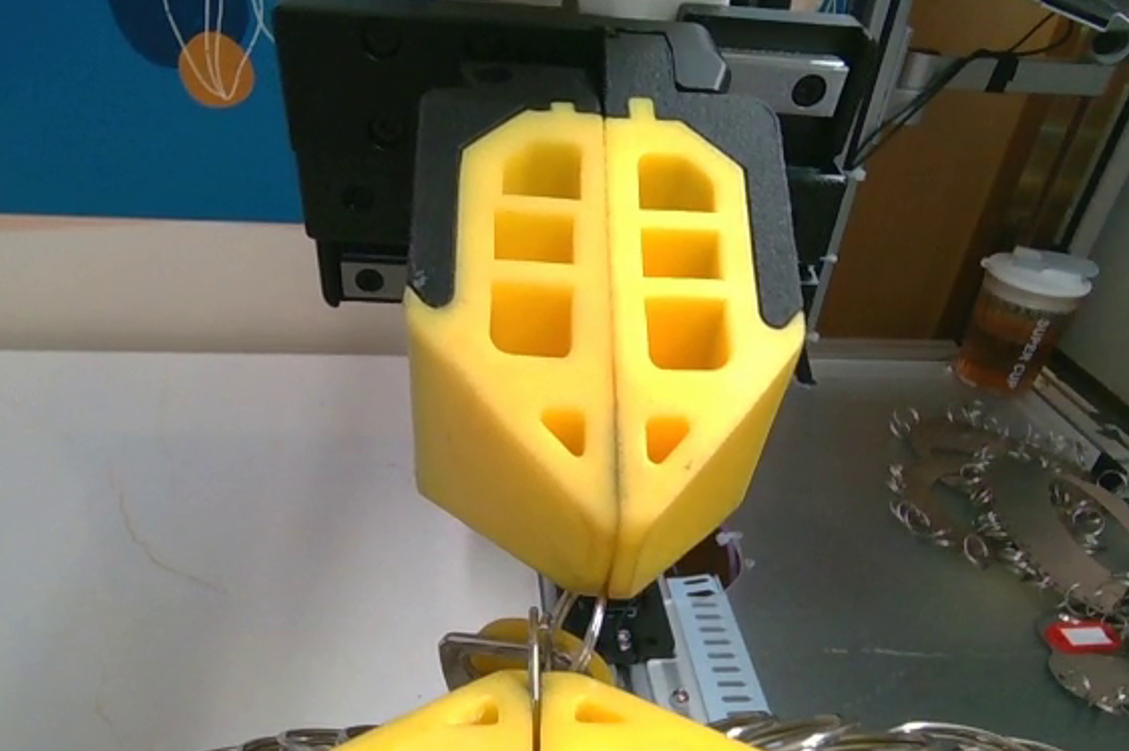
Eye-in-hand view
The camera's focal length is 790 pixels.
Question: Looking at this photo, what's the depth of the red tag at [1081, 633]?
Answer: Its depth is about 53.5 centimeters.

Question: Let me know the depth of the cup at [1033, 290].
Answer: That's 73.8 centimeters.

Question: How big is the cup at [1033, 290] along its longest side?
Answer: 14.3 centimeters or so.

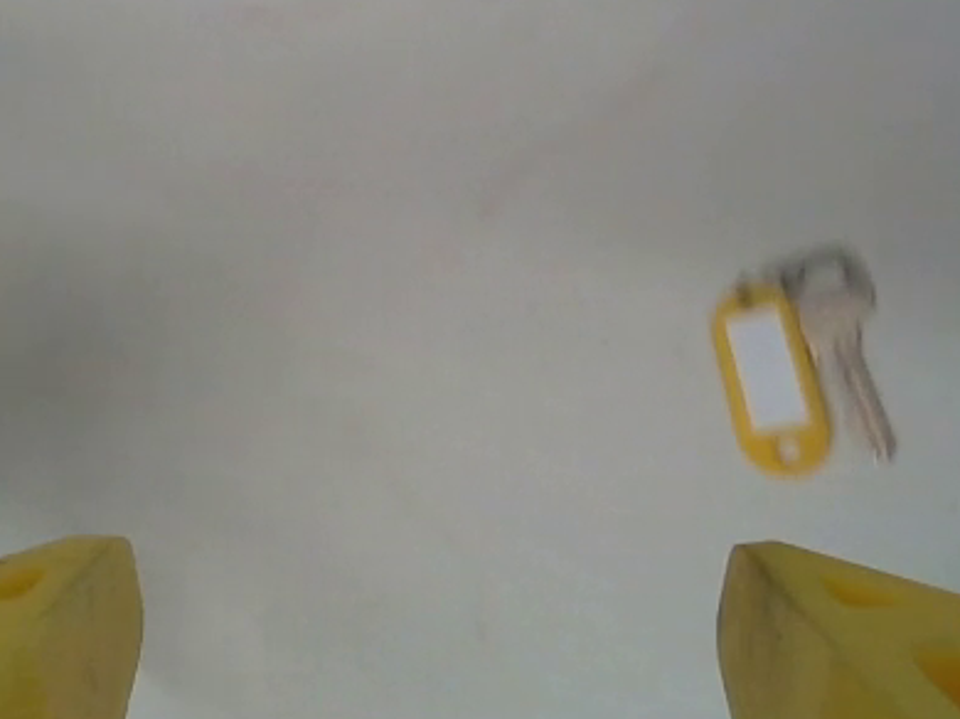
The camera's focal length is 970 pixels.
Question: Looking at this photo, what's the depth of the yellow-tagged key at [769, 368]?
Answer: Its depth is about 24.4 centimeters.

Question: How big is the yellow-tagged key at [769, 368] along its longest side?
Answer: 4.8 centimeters or so.

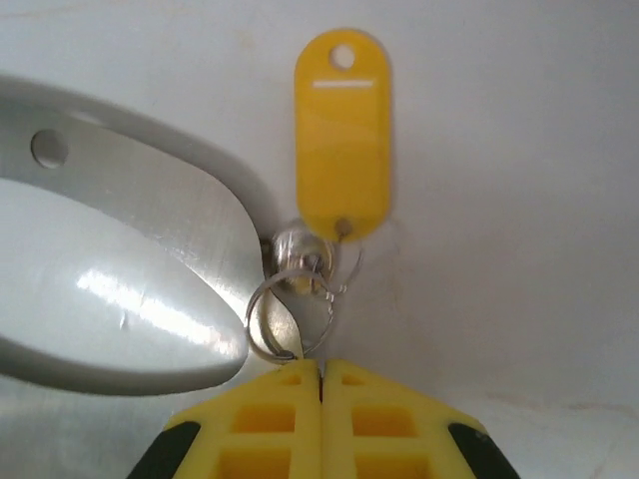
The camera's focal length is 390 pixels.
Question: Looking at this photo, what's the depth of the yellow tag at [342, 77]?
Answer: Its depth is about 9.1 centimeters.

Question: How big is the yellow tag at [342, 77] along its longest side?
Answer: 4.8 centimeters or so.

